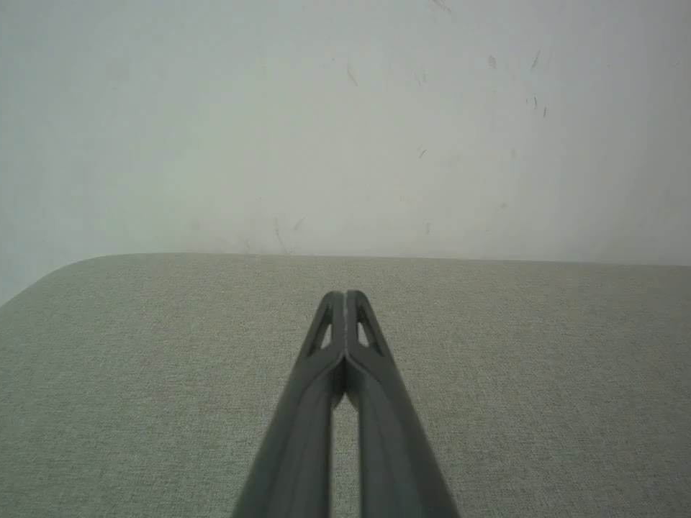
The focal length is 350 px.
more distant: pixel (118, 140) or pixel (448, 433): Pixel (118, 140)
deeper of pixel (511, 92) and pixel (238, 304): Pixel (511, 92)
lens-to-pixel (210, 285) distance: 40.4 centimetres
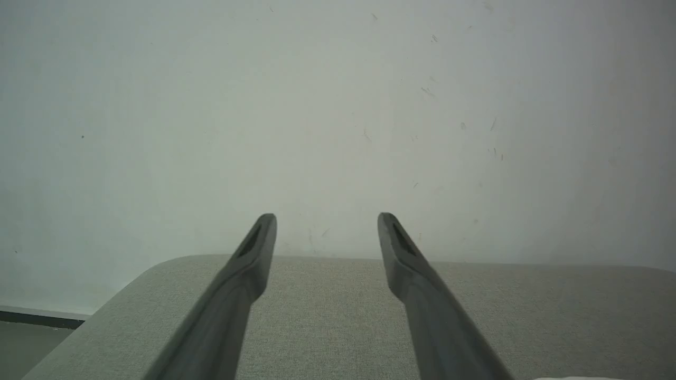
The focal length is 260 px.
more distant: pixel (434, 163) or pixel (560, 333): Pixel (434, 163)
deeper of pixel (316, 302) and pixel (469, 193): Pixel (469, 193)
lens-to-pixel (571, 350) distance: 28.0 centimetres
